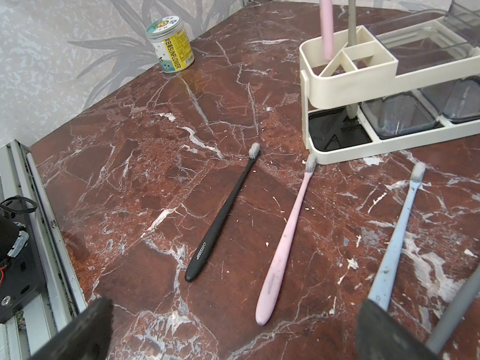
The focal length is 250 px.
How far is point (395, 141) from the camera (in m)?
0.29
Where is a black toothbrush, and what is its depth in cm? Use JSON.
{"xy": [204, 250], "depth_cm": 27.2}
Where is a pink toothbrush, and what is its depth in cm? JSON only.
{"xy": [275, 274], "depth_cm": 23.7}
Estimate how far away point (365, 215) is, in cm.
26.0
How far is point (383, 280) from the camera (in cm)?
21.3
